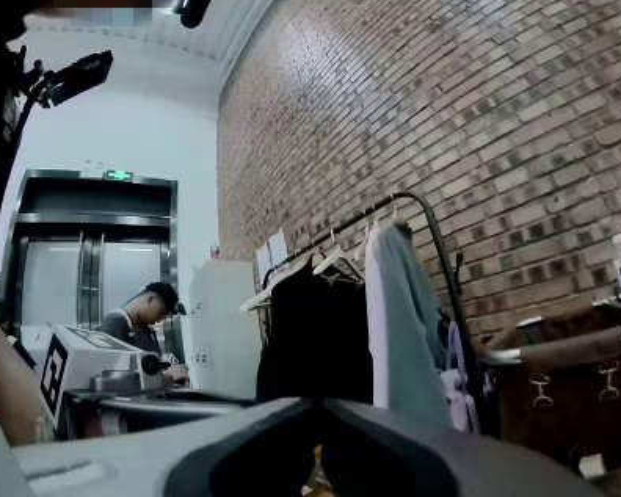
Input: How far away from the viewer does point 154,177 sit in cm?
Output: 270 cm.
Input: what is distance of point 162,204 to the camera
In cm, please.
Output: 273 cm.
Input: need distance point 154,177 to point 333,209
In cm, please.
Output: 260 cm.
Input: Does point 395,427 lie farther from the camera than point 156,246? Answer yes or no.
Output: No.
